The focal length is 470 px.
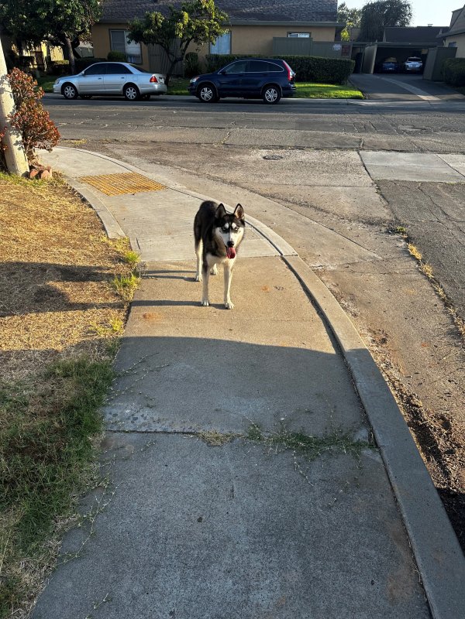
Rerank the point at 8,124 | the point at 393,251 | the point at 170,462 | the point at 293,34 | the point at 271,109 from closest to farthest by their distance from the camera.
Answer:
the point at 170,462 < the point at 393,251 < the point at 8,124 < the point at 271,109 < the point at 293,34

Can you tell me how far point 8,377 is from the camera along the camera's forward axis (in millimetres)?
3746

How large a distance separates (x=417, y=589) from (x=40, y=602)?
188 centimetres

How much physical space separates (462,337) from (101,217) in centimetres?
541

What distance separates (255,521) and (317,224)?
595 centimetres

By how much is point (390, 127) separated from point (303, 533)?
16734mm

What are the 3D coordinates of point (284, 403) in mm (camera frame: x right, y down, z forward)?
(398, 728, 3613)

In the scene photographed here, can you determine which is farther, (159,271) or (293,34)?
(293,34)

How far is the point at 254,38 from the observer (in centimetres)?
3081

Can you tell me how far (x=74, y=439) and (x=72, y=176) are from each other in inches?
313

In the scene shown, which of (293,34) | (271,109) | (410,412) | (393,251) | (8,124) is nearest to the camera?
(410,412)

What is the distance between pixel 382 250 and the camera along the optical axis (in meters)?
6.93

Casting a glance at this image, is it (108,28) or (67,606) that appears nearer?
(67,606)

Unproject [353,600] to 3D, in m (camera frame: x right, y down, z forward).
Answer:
(0.61, 1.45, 2.33)

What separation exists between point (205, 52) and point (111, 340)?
31.6 metres

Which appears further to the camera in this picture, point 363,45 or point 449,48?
point 363,45

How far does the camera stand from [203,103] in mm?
22016

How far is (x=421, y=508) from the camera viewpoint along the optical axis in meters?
2.81

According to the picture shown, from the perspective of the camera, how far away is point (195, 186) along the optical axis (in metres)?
9.65

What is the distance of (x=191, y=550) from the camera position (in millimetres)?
2521

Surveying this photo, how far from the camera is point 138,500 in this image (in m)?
2.79

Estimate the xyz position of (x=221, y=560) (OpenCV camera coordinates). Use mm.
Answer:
(-60, 1333, 2479)

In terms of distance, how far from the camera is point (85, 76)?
883 inches
